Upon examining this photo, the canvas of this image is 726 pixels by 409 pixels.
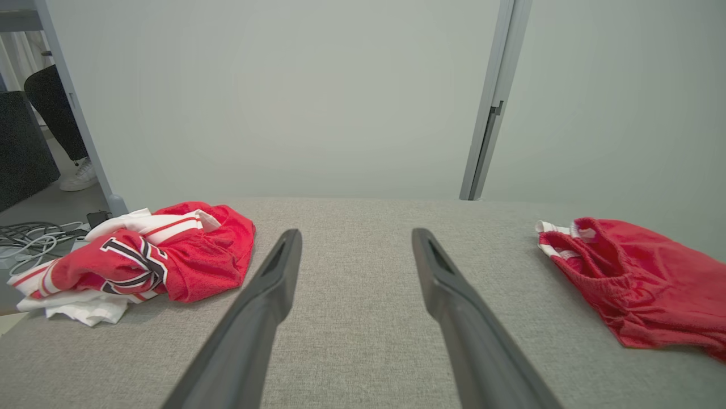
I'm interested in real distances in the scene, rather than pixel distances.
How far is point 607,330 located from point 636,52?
0.751m

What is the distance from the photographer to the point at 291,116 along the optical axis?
2.204ft

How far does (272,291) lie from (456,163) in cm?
72.7

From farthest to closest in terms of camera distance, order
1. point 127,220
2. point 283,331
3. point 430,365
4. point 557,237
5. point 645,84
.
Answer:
point 645,84, point 557,237, point 127,220, point 283,331, point 430,365

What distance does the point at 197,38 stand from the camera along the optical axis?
0.588 meters

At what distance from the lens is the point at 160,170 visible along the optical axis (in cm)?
72.1

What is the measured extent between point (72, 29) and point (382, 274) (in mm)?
825

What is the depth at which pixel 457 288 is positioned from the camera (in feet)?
0.239

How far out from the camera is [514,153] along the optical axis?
2.423 feet

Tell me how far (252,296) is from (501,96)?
0.756 meters

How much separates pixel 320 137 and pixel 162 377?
0.577 meters

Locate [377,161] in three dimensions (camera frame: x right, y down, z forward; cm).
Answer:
(3.9, -9.8, 73.0)

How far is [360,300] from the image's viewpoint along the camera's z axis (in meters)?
0.256

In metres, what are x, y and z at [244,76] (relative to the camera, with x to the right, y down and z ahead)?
(-0.265, -0.276, 0.628)

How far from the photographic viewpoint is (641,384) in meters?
0.191

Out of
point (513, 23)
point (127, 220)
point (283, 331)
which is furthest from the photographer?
point (513, 23)

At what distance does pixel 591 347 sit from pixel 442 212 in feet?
0.779

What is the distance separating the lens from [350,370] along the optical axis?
0.657ft

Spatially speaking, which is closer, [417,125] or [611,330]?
[611,330]

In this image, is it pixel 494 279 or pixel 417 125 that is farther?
pixel 417 125

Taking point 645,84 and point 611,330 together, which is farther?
point 645,84

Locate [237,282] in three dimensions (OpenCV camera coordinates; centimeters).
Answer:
(-11.7, 7.8, 26.5)

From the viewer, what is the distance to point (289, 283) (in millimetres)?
85
